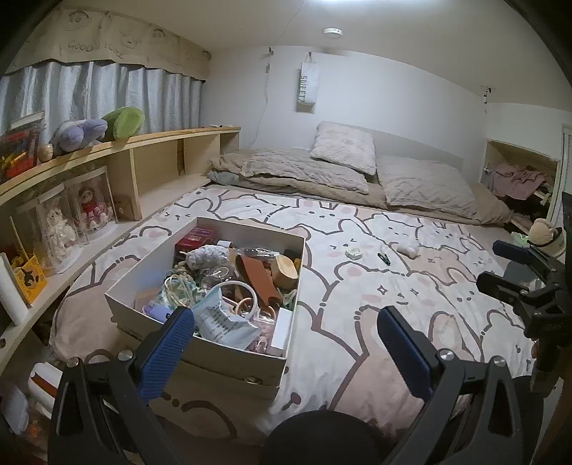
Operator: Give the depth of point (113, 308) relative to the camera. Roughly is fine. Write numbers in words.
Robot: twenty-three centimetres
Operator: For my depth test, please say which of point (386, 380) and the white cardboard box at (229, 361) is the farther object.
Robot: point (386, 380)
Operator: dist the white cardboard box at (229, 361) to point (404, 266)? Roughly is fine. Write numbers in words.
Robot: fifty-eight centimetres
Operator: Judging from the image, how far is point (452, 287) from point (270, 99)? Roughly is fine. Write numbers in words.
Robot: one hundred forty-eight centimetres
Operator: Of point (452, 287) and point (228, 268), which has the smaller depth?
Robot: point (228, 268)
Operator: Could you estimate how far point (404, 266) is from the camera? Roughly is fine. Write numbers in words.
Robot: sixty centimetres
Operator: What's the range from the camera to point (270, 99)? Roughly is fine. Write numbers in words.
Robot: one hundred twenty-six centimetres
